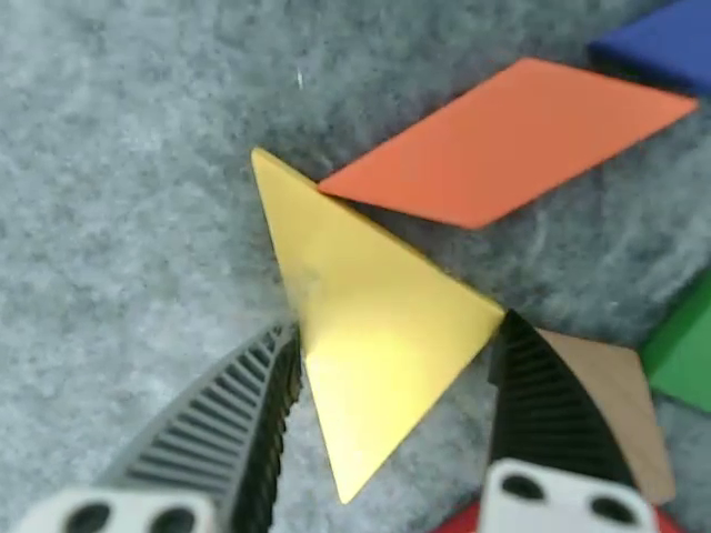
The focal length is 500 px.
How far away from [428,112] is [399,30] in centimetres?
1.7

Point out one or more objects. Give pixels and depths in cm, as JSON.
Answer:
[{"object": "yellow triangle", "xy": [372, 334], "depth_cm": 11.4}, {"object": "tan triangle", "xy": [611, 405], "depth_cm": 11.2}]

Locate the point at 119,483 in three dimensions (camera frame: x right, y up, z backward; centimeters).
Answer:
(-3.4, -3.4, -7.6)

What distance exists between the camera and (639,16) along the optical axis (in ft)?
0.32

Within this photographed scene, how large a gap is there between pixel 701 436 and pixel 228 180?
0.13m

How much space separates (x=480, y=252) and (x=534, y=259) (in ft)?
0.04

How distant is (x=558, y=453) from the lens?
0.265 ft

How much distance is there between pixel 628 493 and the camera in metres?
0.07

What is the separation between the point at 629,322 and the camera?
0.397 ft

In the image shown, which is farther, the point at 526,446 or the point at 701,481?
the point at 701,481

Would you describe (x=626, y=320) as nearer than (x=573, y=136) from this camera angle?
No

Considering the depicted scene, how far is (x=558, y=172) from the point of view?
97 millimetres

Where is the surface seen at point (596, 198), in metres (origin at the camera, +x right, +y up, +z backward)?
(0.054, 0.013, -0.109)

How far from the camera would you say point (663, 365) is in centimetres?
11.7

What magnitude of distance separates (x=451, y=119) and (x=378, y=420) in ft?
0.23

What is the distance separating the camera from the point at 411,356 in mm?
115

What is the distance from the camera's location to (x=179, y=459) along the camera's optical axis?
8.2 centimetres
